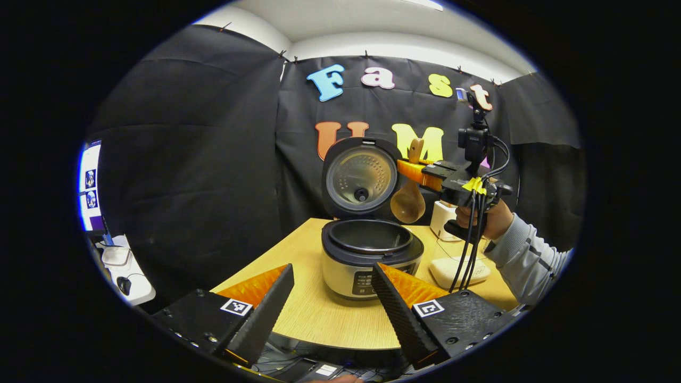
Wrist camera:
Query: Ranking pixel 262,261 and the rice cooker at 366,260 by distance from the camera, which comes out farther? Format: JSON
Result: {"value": "pixel 262,261"}
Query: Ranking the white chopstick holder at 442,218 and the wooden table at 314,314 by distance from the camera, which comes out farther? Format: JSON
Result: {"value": "white chopstick holder"}
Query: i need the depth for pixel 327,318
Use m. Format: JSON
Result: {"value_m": 0.231}
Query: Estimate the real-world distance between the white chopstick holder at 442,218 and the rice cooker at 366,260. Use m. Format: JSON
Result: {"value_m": 0.546}
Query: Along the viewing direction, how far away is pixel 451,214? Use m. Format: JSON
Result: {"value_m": 0.579}
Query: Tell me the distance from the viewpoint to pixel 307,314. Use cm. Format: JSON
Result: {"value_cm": 24.1}
